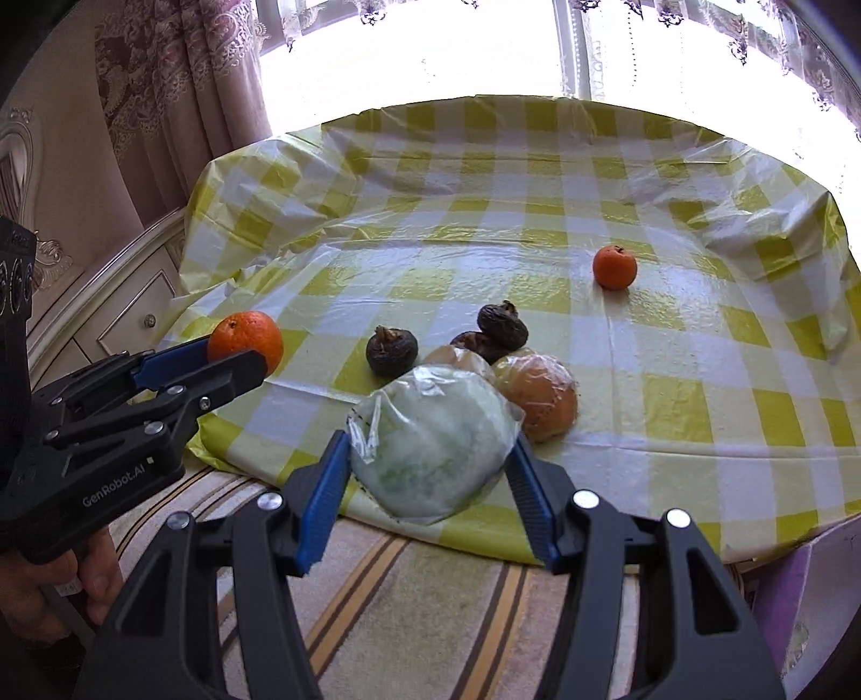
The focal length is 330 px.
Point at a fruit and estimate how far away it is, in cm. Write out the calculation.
Position in the image: (500, 324)
Endpoints: (487, 335), (518, 317)
Apparent size = sqrt((518 - 487)^2 + (335 - 317)^2) = 36 px
Actual size: about 2.5 cm
Distance from the camera = focal length * actual size / apparent size = 330 * 2.5 / 36 = 22.9 cm
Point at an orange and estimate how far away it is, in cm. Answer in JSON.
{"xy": [240, 331], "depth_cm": 14.5}
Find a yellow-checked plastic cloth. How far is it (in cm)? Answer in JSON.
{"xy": [518, 186], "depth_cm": 46.8}
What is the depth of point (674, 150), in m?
0.376
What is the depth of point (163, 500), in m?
0.181
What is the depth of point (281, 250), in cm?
43.7
